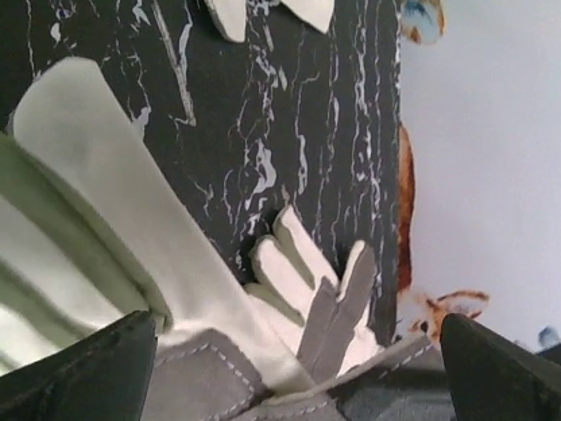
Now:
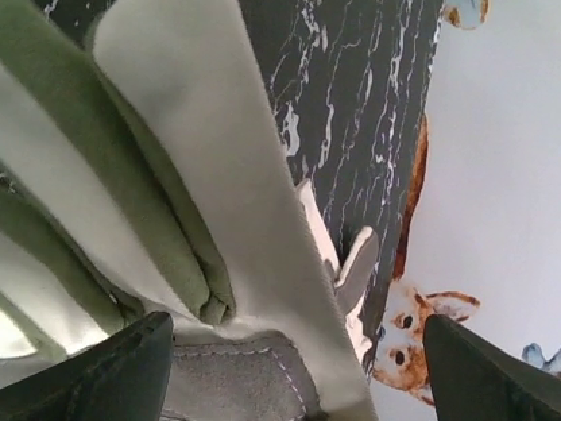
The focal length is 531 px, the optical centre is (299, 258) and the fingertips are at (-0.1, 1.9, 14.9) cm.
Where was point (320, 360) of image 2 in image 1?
[253, 344]
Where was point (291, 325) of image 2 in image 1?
[220, 320]
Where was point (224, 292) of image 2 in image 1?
[160, 304]
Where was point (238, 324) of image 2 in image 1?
[177, 330]
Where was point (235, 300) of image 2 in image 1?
[170, 309]
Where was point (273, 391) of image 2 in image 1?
[221, 380]
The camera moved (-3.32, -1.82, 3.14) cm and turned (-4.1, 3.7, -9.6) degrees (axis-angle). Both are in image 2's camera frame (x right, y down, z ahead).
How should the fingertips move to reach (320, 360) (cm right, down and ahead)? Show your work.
In image 1: (253, 344)
Lens distortion: small
Without the rotation = (253, 344) rotated by (4.1, -3.7, 9.6) degrees = (208, 294)
Disparity in x = 208 - 320 = -112 px
Pixels from centre = 208 - 299 = -91 px
Depth = (focal length * move right - pixels from centre * move ahead) / disparity = (531 * (-3.32) - (-91) * 3.14) / (-112) = (-1762.92 - (-285.74)) / (-112) = -1477.18 / (-112) = 13.2 cm
Right of the camera = (x - centre x) * depth / focal length = (320 - 299) * 13.2 / 531 = 0.5 cm
Down from the camera = (y - centre y) * depth / focal length = (360 - 258) * 13.2 / 531 = 2.5 cm
Offset = (right, down, depth) - fingertips = (0.5, 2.5, 13.2) - (-0.1, 1.9, 14.9) = (0.6, 0.6, -1.7) cm
Would closing now pinch that exact spot? yes
